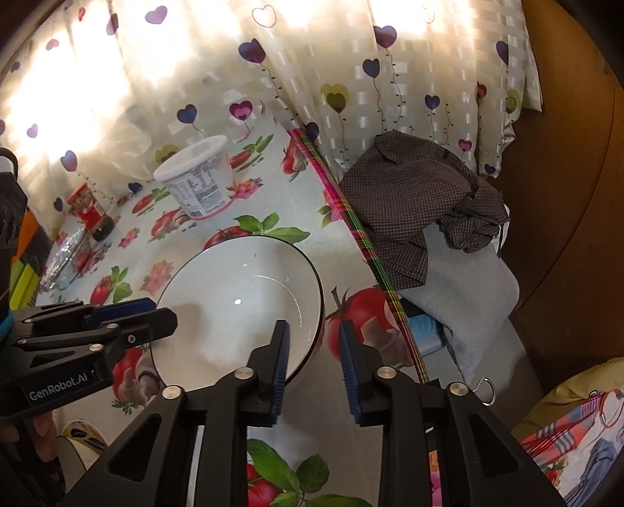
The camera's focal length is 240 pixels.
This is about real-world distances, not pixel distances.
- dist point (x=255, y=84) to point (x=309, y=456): 60.0 cm
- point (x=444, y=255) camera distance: 43.8 cm
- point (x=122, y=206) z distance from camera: 47.5 cm
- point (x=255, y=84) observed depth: 40.2 cm
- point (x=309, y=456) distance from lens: 12.0 cm
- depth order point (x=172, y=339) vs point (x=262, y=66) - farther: point (x=262, y=66)
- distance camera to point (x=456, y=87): 40.0 cm
